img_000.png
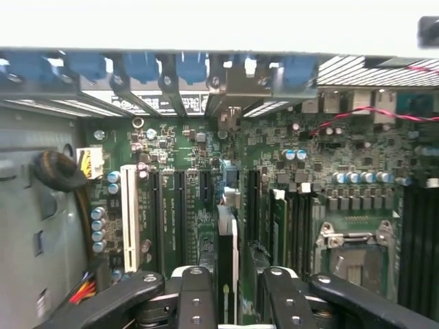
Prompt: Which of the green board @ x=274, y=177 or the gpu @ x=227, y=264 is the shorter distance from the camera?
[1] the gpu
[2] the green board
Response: [1] the gpu

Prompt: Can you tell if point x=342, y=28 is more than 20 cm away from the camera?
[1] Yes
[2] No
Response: [2] No

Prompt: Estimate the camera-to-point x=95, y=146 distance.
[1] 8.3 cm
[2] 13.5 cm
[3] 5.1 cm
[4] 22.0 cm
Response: [4] 22.0 cm

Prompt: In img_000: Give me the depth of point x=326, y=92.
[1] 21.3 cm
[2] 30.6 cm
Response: [1] 21.3 cm

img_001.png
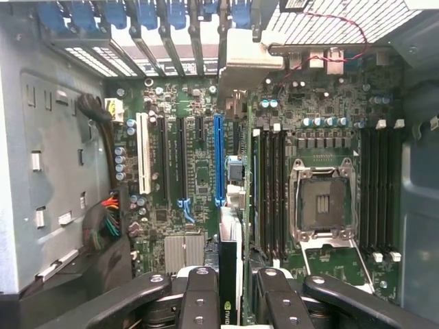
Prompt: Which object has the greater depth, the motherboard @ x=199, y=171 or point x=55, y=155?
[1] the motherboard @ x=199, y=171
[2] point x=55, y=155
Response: [1] the motherboard @ x=199, y=171

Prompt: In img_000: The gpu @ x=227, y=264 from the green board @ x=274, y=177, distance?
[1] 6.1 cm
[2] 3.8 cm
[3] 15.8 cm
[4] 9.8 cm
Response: [4] 9.8 cm

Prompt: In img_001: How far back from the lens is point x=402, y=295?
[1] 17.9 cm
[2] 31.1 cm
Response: [2] 31.1 cm

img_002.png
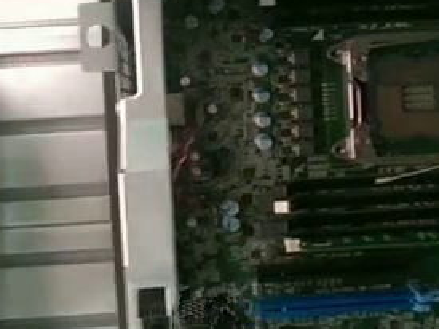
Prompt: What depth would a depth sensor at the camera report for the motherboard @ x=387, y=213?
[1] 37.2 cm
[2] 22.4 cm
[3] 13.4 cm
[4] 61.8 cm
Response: [1] 37.2 cm

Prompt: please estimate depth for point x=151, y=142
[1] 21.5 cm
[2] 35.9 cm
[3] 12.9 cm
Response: [1] 21.5 cm

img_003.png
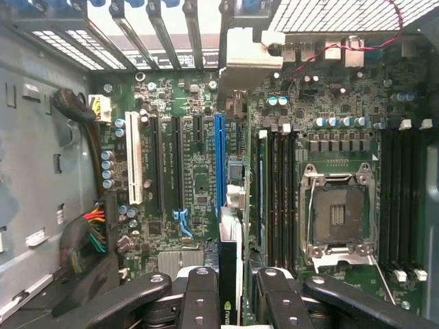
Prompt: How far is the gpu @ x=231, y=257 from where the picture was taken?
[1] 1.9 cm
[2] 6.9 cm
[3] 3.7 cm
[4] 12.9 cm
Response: [4] 12.9 cm

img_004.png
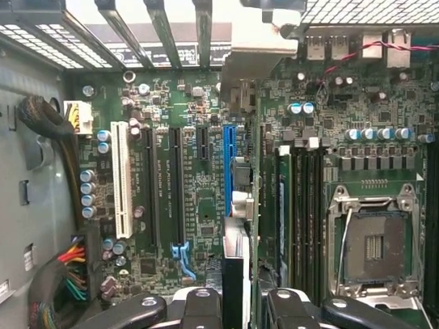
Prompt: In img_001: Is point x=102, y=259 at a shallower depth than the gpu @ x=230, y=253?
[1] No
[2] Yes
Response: [1] No

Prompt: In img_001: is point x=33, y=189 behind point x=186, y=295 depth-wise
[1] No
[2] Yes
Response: [2] Yes

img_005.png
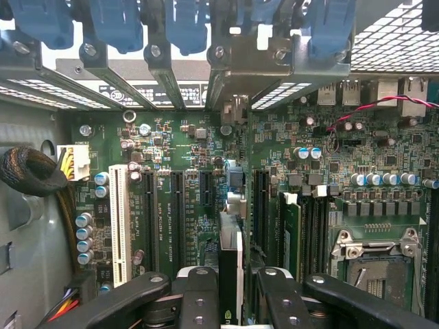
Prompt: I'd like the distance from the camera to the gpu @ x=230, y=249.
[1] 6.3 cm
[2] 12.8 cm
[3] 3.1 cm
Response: [2] 12.8 cm

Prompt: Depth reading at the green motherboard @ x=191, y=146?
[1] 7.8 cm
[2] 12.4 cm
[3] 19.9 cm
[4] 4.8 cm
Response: [3] 19.9 cm

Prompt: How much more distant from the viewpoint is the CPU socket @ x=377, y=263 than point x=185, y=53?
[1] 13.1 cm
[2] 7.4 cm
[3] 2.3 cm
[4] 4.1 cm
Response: [1] 13.1 cm

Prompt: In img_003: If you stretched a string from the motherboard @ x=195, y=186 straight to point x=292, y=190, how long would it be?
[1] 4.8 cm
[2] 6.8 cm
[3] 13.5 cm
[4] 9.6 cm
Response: [4] 9.6 cm

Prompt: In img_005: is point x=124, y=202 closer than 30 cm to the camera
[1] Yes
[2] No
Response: [1] Yes

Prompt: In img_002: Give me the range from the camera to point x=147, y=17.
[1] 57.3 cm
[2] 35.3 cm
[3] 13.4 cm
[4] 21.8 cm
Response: [4] 21.8 cm

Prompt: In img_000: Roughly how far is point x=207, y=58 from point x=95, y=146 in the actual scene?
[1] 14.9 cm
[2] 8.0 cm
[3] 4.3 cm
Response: [1] 14.9 cm

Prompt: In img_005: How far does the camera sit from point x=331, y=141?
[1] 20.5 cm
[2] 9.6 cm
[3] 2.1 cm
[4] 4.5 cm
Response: [1] 20.5 cm

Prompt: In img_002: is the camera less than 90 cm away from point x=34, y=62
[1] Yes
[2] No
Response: [1] Yes

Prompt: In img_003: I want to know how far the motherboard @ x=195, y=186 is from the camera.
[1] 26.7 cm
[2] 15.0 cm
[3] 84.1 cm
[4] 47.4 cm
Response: [1] 26.7 cm

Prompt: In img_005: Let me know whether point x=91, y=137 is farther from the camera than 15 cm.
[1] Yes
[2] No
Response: [1] Yes

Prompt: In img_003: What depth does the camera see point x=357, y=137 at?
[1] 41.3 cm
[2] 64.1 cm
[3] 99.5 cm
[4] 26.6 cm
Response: [4] 26.6 cm

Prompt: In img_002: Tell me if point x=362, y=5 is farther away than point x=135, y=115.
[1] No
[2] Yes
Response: [2] Yes

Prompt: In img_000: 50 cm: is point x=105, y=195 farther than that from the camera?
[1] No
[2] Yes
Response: [1] No

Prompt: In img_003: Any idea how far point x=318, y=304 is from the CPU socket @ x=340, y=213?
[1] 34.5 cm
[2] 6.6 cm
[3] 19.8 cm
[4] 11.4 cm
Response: [3] 19.8 cm

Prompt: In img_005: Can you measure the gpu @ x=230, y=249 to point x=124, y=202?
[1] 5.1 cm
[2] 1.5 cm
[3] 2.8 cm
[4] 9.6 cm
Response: [4] 9.6 cm

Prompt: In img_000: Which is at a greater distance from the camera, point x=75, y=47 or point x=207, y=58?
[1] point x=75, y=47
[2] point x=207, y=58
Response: [2] point x=207, y=58

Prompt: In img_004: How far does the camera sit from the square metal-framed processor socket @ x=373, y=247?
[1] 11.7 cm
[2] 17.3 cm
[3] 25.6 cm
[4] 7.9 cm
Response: [3] 25.6 cm

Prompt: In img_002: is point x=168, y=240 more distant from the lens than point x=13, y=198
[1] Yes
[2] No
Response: [2] No

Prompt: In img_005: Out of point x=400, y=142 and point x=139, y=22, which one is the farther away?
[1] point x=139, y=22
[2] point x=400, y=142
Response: [2] point x=400, y=142

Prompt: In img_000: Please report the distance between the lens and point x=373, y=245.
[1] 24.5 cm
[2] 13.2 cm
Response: [1] 24.5 cm

